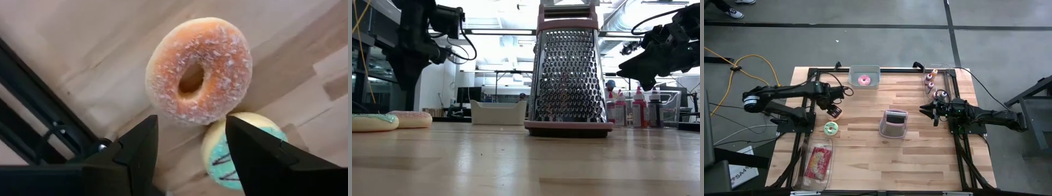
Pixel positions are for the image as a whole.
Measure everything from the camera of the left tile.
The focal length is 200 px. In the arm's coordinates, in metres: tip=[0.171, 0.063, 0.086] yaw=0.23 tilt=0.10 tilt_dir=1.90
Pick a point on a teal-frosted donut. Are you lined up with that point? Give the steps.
Teal-frosted donut: pixel (222, 161)
Where the gripper would land: (186, 93)
Gap right in the picture ~ 0.035 m
Gap up in the picture ~ -0.068 m
Picture right, in the arm's axes = (cos(yaw), sin(yaw)) = (cos(0.23), sin(0.23)) = (0.974, 0.228)
Picture up, in the arm's axes = (-sin(yaw), cos(yaw)) = (-0.228, 0.974)
Move = gap right * picture right + gap up * picture up = 0.035 * (0.974, 0.228) + (-0.068) * (-0.228, 0.974) = (0.050, -0.058) m
Goal = tip + move = (0.171, 0.063) + (0.050, -0.058) = (0.221, 0.005) m
Distance to move = sqrt(0.050**2 + (-0.058)**2) = 0.077 m
Lined up (within 0.02 m)? 0.077 >= 0.02, so no
